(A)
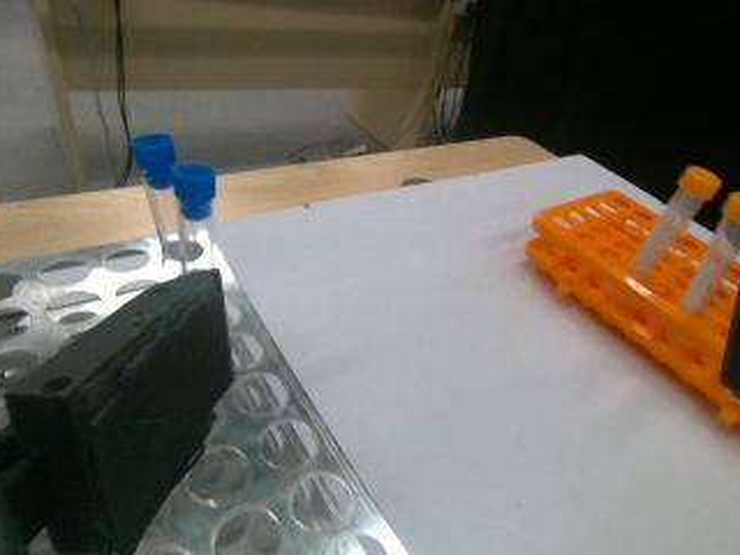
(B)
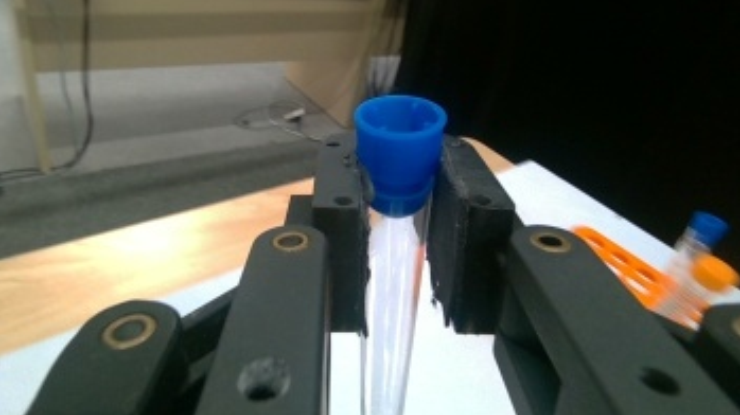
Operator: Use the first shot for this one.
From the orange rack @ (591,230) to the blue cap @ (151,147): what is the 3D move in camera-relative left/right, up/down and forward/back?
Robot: left: 24.1cm / up: 1.5cm / back: 19.2cm
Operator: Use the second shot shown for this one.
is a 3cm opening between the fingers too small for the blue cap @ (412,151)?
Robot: no
